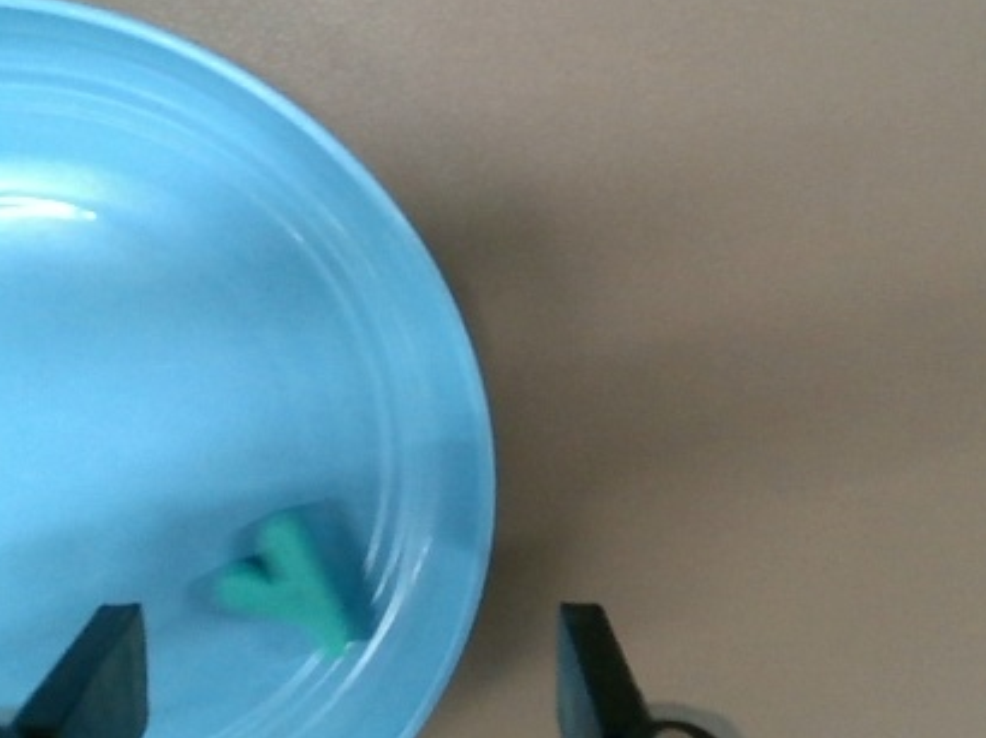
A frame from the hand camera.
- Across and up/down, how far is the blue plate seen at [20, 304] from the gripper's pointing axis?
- left by 70 millimeters, up by 57 millimeters
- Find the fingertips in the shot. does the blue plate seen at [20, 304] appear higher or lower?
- higher
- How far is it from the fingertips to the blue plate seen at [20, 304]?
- 95 millimeters
